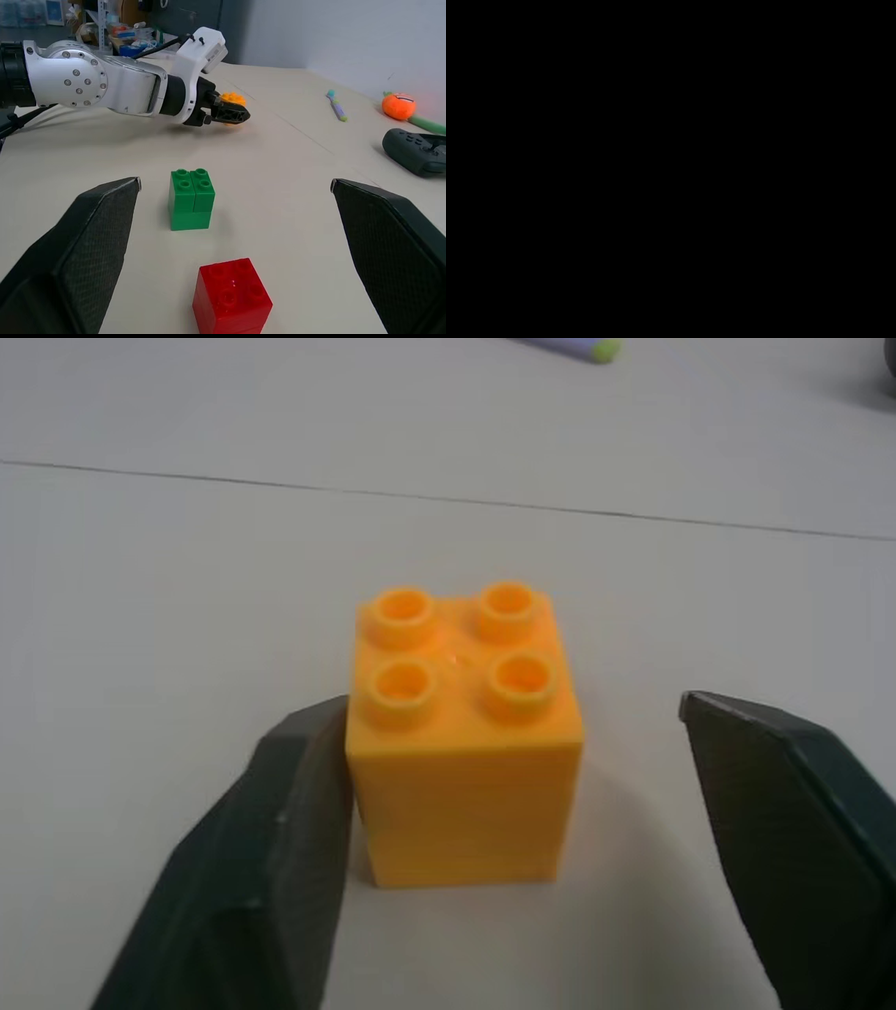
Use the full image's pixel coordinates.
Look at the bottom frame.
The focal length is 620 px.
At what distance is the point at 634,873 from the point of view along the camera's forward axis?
104mm

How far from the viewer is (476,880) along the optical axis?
0.105m

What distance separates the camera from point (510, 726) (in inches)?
3.25

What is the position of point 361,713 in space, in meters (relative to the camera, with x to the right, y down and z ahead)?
(-0.012, 0.005, 0.084)

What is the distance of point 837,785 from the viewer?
6.3cm

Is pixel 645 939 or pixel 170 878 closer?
pixel 170 878

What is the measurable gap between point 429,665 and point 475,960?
4.8 cm

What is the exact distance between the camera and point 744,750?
8.0 cm

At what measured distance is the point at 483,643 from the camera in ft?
0.312

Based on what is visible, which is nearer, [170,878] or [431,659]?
[170,878]

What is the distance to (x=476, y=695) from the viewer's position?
87 mm

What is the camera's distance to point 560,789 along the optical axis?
88 millimetres

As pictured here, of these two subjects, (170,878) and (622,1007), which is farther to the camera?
(622,1007)

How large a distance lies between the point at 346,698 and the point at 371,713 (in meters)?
0.016

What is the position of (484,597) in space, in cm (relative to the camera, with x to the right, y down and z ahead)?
(0.6, -1.2, 9.6)

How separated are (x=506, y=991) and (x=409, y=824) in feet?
0.096
